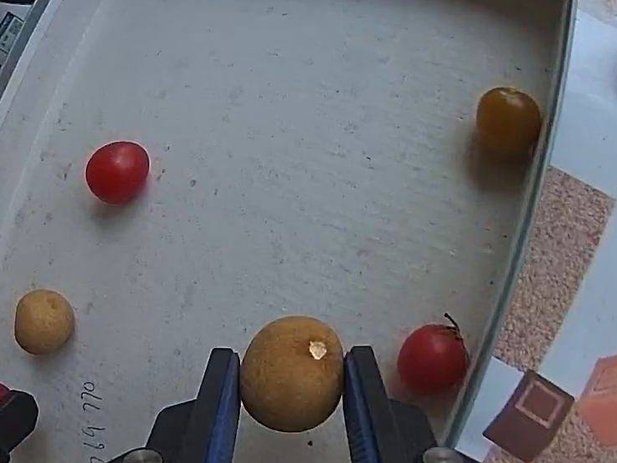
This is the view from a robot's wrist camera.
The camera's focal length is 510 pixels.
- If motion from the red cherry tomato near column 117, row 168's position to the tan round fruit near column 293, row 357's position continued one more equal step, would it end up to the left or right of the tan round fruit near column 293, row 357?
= right
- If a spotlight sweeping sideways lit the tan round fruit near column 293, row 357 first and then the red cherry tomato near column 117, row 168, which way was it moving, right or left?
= left
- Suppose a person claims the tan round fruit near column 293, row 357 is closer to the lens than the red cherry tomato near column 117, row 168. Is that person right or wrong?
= right
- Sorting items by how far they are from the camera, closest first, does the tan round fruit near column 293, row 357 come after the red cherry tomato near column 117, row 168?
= no
